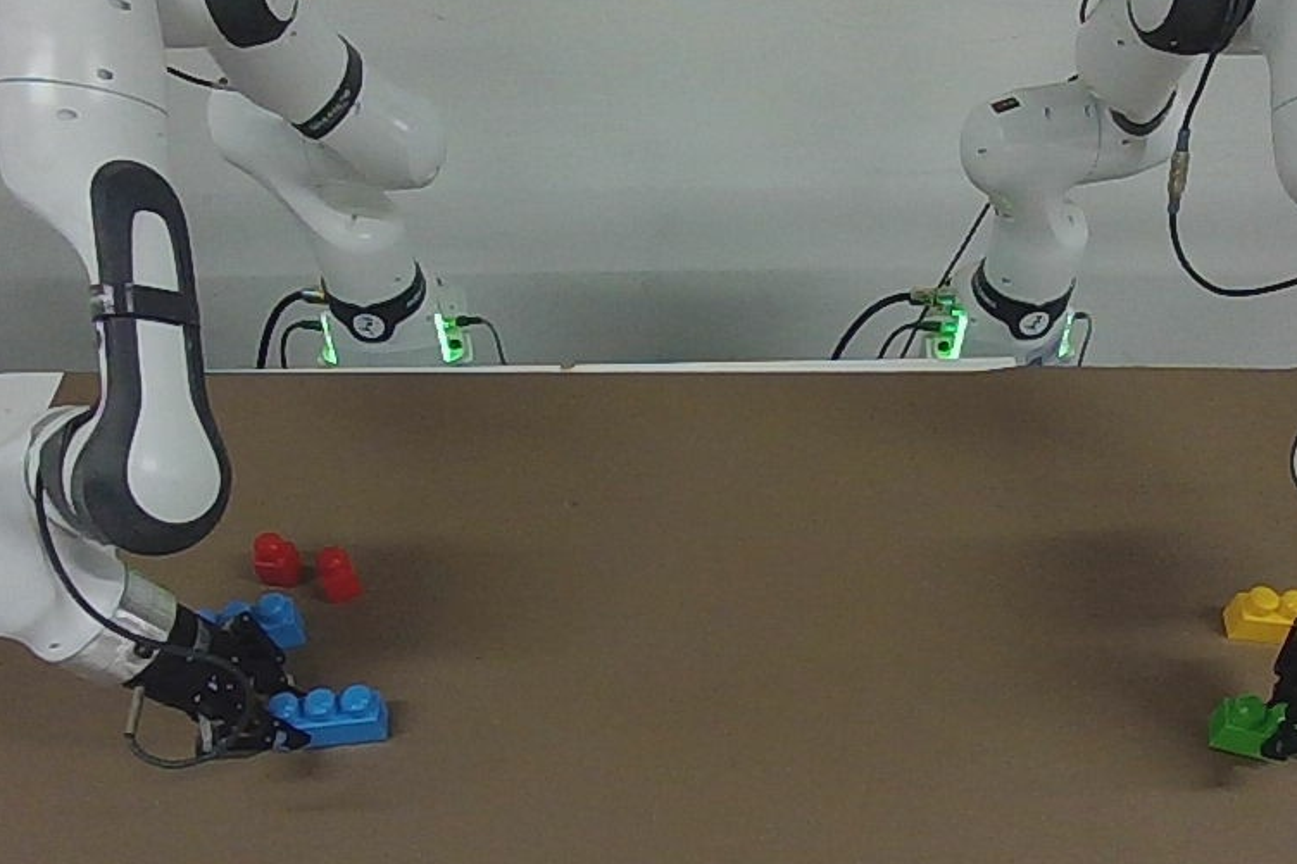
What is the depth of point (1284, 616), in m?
1.012
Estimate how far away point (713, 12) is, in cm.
153.5
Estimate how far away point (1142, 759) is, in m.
0.963
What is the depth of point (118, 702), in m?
0.975
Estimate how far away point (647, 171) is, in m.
1.738
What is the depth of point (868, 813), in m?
0.930
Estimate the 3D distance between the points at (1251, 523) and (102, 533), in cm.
105.9
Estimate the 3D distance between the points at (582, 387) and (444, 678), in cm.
40.4
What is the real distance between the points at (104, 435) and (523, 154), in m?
1.174
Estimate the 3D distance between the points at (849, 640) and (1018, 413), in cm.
37.3
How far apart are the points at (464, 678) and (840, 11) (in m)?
1.142
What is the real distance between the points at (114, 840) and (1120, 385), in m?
1.137
